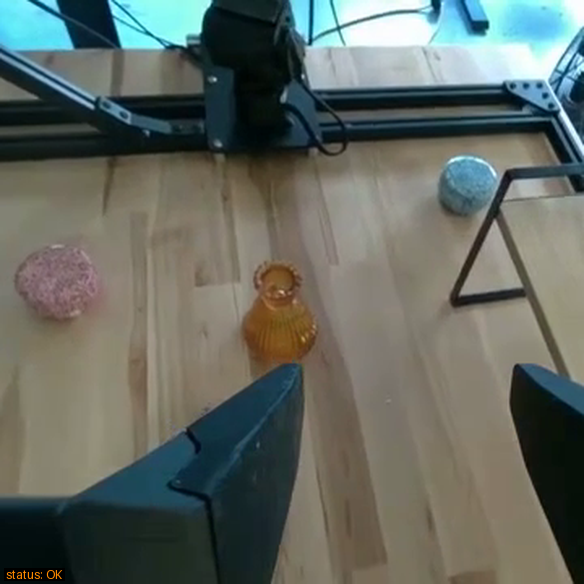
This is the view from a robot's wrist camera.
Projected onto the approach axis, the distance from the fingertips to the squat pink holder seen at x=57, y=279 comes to 33 cm.
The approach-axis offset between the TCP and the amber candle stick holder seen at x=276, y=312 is 32 cm.
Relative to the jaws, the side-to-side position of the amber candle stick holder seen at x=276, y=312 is 9 cm left.
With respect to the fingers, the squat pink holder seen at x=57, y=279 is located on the left.
